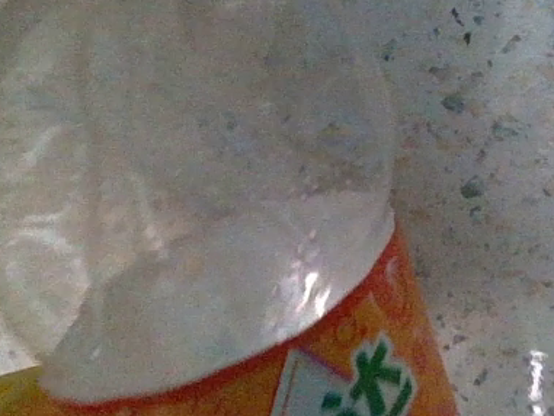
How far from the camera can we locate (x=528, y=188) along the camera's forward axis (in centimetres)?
10.2

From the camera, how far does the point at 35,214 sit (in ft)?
0.228

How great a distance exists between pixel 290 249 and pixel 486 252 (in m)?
0.057

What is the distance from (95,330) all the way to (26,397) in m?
0.027

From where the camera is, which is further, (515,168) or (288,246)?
(515,168)

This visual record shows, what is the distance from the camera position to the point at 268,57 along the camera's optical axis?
0.244 feet

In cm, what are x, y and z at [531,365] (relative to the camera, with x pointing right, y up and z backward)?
(5.4, -3.3, -11.5)

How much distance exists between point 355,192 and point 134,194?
0.027 metres

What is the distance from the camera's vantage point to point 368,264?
0.227 ft

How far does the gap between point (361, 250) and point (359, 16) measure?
0.049 m

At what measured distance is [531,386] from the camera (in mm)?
117

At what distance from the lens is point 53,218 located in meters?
0.069

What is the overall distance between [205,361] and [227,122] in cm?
2.7

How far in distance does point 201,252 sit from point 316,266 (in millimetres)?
13

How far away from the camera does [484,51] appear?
9.6cm

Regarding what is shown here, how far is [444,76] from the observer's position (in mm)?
99

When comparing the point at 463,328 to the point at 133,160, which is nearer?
the point at 133,160

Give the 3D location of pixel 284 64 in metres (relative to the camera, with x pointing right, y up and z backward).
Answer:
(0.001, 0.019, -0.075)

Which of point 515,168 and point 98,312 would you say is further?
point 515,168

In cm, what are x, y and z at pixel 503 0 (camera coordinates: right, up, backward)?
(3.9, 3.6, -9.2)

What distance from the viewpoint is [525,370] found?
0.116 metres
